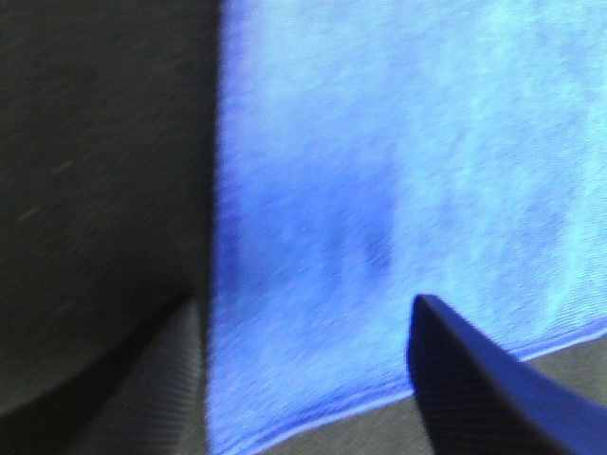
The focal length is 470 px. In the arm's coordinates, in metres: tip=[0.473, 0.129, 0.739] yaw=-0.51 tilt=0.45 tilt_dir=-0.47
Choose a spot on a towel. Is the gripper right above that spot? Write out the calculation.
Towel: pixel (413, 149)
Where the gripper would land: (285, 309)
Error right in the picture: about 0.041 m
Error up in the picture: about 0.041 m
Picture right, in the arm's axes = (cos(yaw), sin(yaw)) = (cos(-0.51), sin(-0.51)) = (0.873, -0.488)
Picture up, in the arm's axes = (-sin(yaw), cos(yaw)) = (0.488, 0.873)
Move = error right * picture right + error up * picture up = 0.041 * (0.873, -0.488) + 0.041 * (0.488, 0.873) = (0.056, 0.016) m
Goal = tip + move = (0.473, 0.129) + (0.056, 0.016) = (0.529, 0.145) m
Length of the move = sqrt(0.056^2 + 0.016^2) = 0.058 m
Lined up (within 0.02 m)? 0.058 >= 0.02, so no
